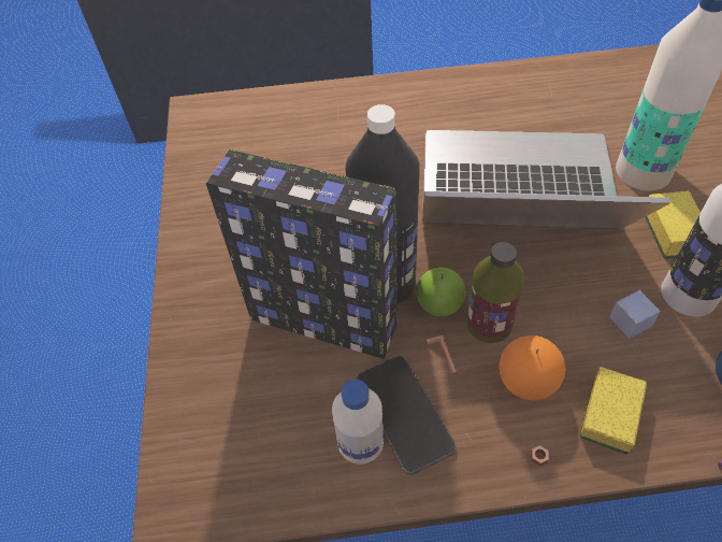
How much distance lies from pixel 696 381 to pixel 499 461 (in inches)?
11.27

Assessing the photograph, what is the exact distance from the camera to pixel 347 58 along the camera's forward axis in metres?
2.289

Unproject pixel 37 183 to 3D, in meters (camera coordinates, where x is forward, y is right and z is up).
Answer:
(2.381, -1.151, 0.311)

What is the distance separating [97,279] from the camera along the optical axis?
211.1cm

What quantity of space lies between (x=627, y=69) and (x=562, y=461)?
794 millimetres

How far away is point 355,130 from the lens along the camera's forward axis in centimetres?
117.1

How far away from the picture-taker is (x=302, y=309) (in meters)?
0.866

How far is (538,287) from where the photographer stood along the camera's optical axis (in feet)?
3.130

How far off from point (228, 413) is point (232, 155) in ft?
1.093

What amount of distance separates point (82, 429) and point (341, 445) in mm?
1269

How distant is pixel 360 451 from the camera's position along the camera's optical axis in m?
0.778

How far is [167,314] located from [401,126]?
1.703 ft

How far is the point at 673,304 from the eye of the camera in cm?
91.8

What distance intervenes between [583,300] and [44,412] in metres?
1.531

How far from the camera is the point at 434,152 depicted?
111.3 cm

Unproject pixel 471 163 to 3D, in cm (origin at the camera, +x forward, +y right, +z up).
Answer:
(109.3, 18.1, 17.6)

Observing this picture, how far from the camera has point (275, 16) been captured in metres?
2.133

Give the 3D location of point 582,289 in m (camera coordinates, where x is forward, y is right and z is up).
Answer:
(0.948, 0.318, -0.027)
